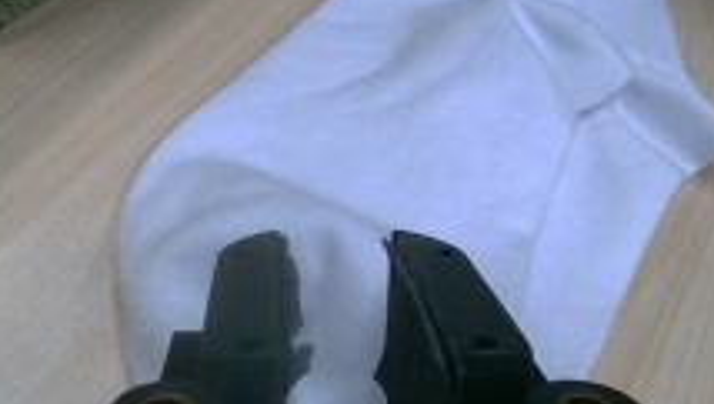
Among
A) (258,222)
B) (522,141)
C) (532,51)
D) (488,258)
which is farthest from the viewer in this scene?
(532,51)

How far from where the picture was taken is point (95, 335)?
127 millimetres

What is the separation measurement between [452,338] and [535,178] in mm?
117

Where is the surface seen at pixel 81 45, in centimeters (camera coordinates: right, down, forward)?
(-6.5, -3.7, 16.7)

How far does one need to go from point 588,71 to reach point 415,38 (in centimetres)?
5.2

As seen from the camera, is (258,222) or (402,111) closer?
(258,222)

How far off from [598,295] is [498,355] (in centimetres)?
11.0

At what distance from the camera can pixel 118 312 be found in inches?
5.03

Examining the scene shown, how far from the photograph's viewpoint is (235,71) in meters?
0.181

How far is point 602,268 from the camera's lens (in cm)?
18.0

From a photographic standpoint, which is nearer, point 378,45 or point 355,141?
point 355,141

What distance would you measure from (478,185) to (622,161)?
0.050 metres

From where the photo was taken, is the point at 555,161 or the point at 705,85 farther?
the point at 705,85

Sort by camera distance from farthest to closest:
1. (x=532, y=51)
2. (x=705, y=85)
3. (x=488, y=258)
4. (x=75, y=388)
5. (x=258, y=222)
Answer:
(x=705, y=85)
(x=532, y=51)
(x=488, y=258)
(x=258, y=222)
(x=75, y=388)

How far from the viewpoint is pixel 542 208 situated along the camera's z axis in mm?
183

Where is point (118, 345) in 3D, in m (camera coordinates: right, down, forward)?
(-0.043, 0.026, 0.125)

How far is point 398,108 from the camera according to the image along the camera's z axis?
0.187 m

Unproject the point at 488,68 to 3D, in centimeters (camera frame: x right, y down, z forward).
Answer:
(3.5, -3.6, 20.4)

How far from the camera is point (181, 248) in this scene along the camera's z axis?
0.132m

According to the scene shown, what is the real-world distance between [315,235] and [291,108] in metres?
0.049

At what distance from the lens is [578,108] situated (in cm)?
21.0

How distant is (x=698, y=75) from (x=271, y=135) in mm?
169

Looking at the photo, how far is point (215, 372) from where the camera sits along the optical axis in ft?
0.232
